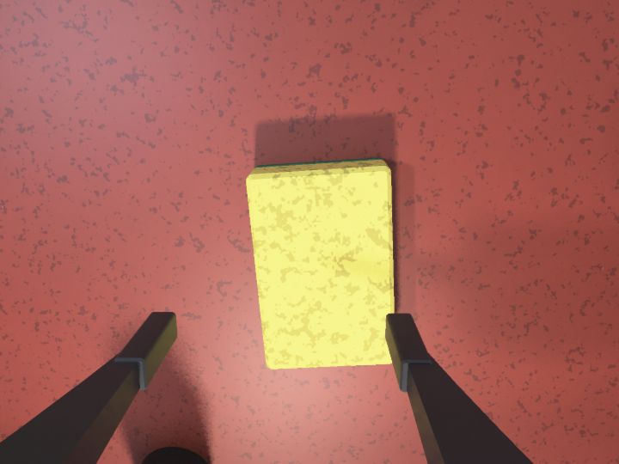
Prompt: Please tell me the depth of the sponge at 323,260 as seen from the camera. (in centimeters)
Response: Roughly 22.3 cm

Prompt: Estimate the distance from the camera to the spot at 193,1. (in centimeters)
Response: Roughly 21.8 cm

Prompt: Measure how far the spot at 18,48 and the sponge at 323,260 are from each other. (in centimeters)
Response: Roughly 16.9 cm

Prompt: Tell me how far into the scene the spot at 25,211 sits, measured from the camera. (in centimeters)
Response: Roughly 24.9 cm

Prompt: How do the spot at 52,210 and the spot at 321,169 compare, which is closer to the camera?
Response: The spot at 321,169

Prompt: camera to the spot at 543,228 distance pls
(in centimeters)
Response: Roughly 24.3 cm

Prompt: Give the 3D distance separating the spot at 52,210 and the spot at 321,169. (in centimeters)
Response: Roughly 13.9 cm

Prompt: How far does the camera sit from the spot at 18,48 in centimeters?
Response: Roughly 22.6 cm

